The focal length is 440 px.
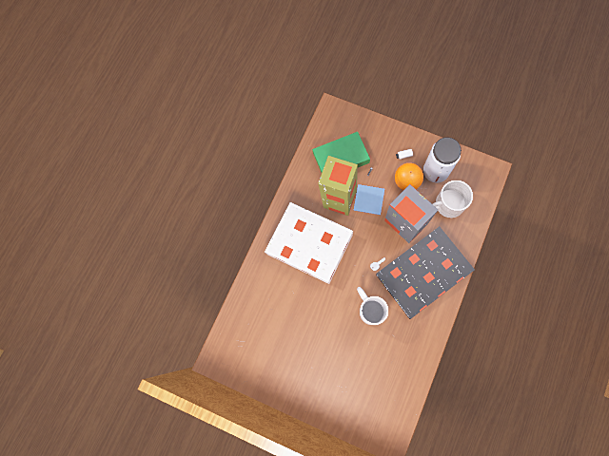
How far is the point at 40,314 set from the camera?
2.204 m

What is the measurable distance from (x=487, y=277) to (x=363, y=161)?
116.1cm

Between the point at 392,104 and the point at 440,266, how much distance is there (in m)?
1.364

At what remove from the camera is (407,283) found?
1.116m

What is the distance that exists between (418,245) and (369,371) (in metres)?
0.343

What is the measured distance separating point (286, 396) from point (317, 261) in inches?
13.50

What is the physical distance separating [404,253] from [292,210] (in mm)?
311

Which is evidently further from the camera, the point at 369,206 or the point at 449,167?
the point at 369,206

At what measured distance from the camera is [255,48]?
94.88 inches

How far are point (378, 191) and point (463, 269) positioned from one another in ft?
1.002

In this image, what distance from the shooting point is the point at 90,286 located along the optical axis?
2210mm

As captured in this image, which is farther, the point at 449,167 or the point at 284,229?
the point at 284,229

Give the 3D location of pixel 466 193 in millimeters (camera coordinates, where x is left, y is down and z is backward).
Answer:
(-425, -91, -1133)

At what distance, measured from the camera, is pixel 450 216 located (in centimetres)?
114.9

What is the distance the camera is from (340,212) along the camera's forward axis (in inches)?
46.84

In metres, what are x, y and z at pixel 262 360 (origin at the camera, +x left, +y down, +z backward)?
(0.105, 0.336, -1.137)

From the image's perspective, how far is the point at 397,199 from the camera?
1.025m

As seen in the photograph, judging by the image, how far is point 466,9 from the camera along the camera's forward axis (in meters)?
2.339

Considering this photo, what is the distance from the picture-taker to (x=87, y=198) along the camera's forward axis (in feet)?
7.591

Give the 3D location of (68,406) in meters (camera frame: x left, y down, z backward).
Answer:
(1.053, 0.803, -2.096)
